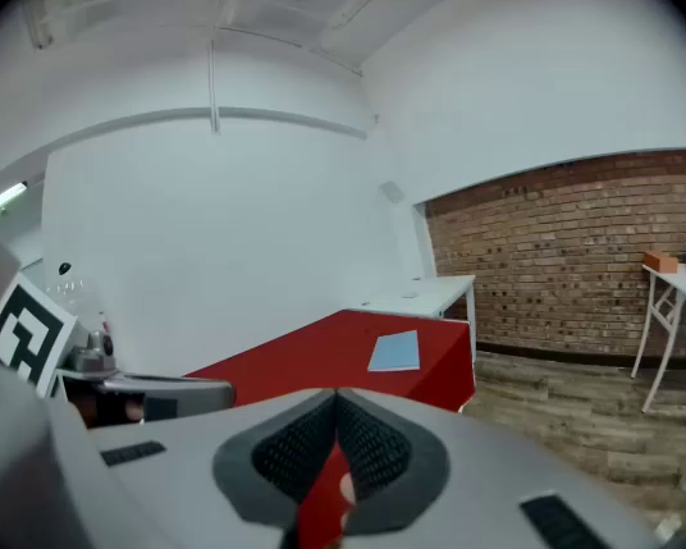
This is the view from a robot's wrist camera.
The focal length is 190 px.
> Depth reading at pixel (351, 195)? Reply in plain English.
The camera's distance to pixel (351, 195) comes out to 144.8 centimetres.
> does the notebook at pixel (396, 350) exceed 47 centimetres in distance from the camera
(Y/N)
Y
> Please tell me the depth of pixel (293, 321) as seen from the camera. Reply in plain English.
From the lens, pixel (293, 321) is about 107.7 centimetres away.
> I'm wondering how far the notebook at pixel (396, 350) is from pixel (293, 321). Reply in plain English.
The real-world distance between pixel (293, 321) and the notebook at pixel (396, 350) is approximately 66.3 centimetres.
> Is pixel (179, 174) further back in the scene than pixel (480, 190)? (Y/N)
N
